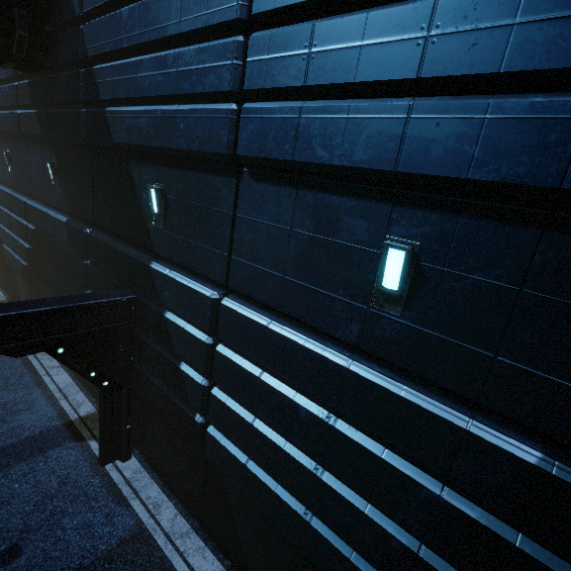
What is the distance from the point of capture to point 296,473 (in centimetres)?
503

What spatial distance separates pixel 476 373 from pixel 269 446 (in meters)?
3.57

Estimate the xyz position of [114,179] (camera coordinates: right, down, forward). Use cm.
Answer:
(-436, -270, 833)

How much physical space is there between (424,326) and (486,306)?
2.28ft

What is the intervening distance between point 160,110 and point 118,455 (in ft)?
29.2

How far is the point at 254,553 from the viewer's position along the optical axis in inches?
250

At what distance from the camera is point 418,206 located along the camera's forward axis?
141 inches

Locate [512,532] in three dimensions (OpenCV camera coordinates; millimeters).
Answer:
(2375, 2591, 3186)

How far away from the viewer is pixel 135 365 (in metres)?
8.35

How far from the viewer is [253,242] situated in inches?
211

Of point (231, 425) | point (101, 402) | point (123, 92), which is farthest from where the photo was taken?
point (101, 402)

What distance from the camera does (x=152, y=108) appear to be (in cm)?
648

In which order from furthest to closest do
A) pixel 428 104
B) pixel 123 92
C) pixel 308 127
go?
pixel 123 92, pixel 308 127, pixel 428 104

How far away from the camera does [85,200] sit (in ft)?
31.7

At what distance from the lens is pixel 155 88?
6.30 metres

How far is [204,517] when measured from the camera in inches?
293

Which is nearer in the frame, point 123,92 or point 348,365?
point 348,365

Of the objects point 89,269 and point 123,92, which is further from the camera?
point 89,269

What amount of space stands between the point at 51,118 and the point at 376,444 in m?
12.5

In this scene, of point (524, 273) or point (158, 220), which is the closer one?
point (524, 273)

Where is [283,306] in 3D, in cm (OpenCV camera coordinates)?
(-2, 34, 509)

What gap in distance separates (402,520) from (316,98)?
5609 millimetres

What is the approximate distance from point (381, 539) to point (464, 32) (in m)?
5.93
